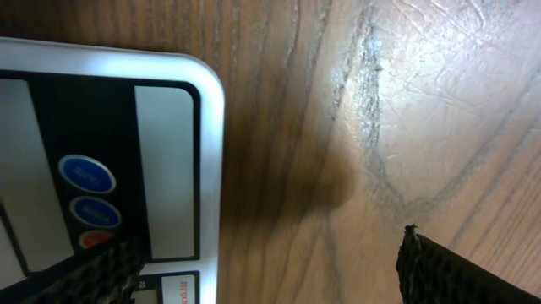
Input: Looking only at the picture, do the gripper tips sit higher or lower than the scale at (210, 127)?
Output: In the picture, the gripper tips appear lower than the scale at (210, 127).
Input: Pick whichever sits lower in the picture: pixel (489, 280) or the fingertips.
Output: Pixel (489, 280) is lower in the picture.
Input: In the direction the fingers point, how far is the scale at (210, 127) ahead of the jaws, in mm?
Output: Still 6 mm.
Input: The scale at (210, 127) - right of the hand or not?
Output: no
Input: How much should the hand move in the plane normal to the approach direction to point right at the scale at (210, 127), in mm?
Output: It's 18 mm left and 43 mm up in the gripper's frame.
